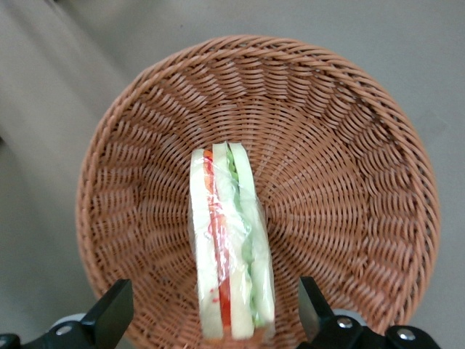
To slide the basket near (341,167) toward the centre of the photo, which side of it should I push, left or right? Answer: right
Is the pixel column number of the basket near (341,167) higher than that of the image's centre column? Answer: yes
